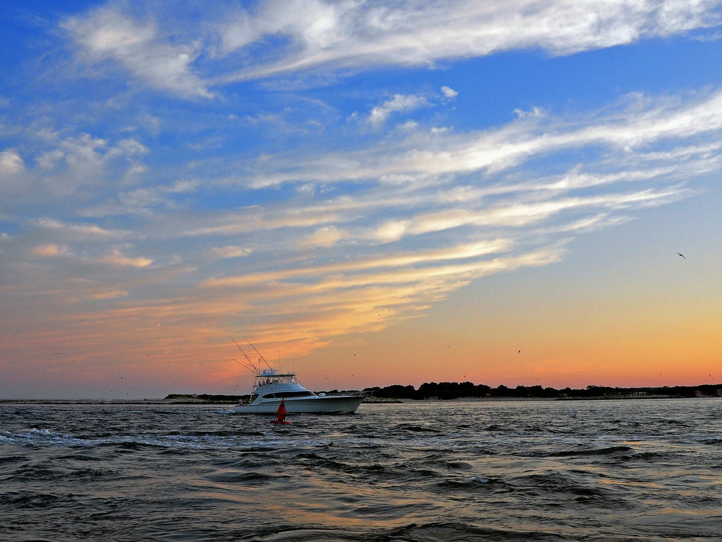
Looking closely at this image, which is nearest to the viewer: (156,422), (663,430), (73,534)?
(73,534)

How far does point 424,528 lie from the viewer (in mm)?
9779

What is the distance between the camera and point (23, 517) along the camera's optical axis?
10867 mm

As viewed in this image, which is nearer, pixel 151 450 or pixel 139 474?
pixel 139 474

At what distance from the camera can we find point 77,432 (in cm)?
3379

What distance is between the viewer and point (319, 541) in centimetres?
890

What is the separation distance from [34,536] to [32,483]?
20.0ft

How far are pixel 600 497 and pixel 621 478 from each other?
119 inches

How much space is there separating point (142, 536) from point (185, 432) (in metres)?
25.5

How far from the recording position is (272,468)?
58.9 feet

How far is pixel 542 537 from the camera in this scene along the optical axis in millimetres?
9160

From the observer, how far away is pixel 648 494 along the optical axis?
12604 mm

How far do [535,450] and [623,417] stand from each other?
28124 millimetres

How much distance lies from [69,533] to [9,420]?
44.8 meters

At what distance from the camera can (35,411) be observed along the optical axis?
7395 centimetres

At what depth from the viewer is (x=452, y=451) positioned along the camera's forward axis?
21948 mm

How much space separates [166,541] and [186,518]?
1678mm

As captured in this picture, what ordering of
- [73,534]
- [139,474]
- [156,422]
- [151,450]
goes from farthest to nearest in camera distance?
[156,422] → [151,450] → [139,474] → [73,534]

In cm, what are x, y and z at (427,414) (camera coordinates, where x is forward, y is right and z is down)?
(6043, 635, 1373)

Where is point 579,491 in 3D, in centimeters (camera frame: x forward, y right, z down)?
(1294, 447, 453)

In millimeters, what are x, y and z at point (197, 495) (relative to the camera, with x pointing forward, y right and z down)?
(13057, -3353, 4612)

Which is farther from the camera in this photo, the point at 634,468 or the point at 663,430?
the point at 663,430

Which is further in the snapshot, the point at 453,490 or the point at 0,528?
the point at 453,490
